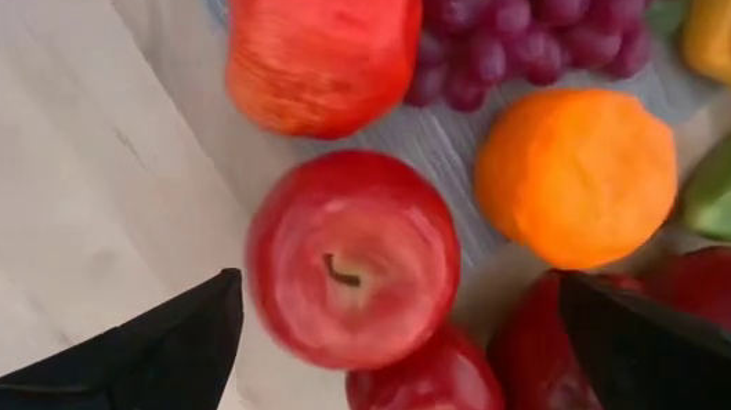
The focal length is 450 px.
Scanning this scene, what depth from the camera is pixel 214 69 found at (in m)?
0.187

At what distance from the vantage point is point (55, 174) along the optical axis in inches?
7.13

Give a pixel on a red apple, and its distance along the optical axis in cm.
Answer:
(351, 258), 13.6 cm

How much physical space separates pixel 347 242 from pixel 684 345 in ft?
0.284

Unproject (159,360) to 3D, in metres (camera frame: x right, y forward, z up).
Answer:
(-0.032, 0.069, -0.024)

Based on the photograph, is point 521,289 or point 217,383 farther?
point 521,289

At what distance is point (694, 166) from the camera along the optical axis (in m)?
0.232

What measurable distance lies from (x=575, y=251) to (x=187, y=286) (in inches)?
6.34

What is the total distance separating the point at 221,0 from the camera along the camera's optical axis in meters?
0.184

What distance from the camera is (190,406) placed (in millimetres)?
79

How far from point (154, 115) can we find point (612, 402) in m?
0.184

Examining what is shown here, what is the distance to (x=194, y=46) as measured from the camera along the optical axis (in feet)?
0.606

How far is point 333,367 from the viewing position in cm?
14.4

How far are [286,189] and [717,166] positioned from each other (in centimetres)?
21.8

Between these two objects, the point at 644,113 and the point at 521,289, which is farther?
the point at 521,289

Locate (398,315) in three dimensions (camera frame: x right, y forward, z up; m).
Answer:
(0.010, 0.141, -0.035)

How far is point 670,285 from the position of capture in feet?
0.670

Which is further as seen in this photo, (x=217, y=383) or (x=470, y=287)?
(x=470, y=287)
